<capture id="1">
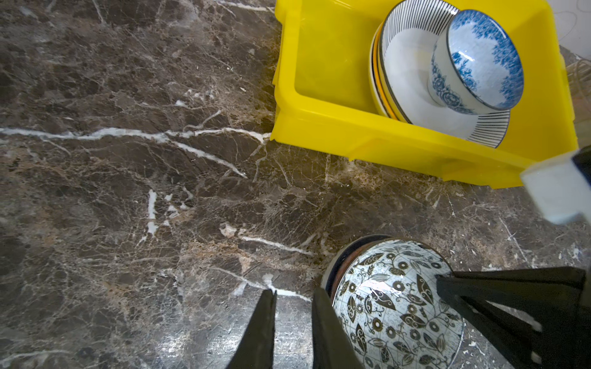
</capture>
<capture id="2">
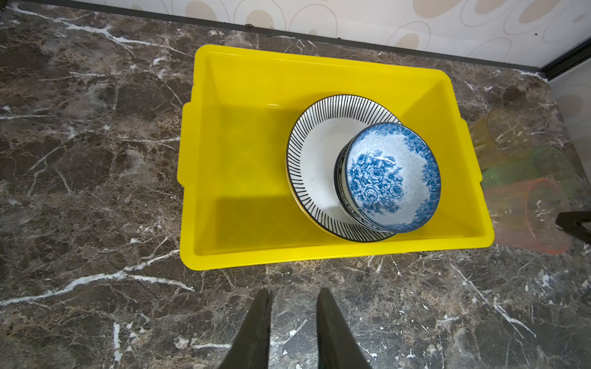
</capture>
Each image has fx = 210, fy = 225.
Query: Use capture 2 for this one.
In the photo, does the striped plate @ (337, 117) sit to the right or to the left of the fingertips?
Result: right
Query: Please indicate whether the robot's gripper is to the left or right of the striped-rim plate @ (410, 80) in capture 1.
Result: left
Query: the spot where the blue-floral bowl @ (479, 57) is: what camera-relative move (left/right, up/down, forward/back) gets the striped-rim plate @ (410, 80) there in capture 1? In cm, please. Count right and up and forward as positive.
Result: [+9.4, +2.9, +0.2]
